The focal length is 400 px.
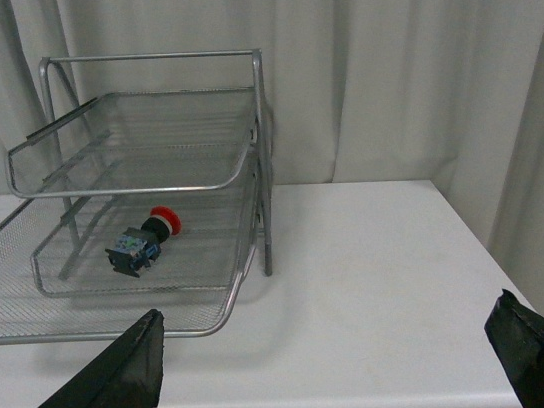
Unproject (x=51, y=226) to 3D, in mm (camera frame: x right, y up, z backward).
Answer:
(-273, -28, -494)

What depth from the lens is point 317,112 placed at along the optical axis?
686mm

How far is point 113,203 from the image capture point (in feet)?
2.33

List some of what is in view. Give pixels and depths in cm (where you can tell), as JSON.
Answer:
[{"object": "button", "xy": [144, 243], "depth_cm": 50.9}, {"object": "rack", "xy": [148, 56]}, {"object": "white table", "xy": [377, 266], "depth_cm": 53.9}]

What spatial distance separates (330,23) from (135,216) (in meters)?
0.44

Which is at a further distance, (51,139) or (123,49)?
(123,49)

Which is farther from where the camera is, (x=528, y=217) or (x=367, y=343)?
(x=528, y=217)

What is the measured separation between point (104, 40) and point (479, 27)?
1.921 ft

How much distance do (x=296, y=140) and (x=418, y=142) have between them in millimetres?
217

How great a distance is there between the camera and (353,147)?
716 mm

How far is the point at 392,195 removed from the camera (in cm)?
70.9

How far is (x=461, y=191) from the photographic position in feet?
2.34

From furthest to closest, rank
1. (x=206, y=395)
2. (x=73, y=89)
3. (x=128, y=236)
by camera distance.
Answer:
(x=73, y=89)
(x=128, y=236)
(x=206, y=395)

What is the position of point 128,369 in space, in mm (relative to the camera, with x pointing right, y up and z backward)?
(-29, -33, -79)

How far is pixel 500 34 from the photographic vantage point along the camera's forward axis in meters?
0.60

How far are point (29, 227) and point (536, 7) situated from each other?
71.9 cm

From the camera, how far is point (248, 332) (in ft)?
1.45

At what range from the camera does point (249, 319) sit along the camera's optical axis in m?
0.46
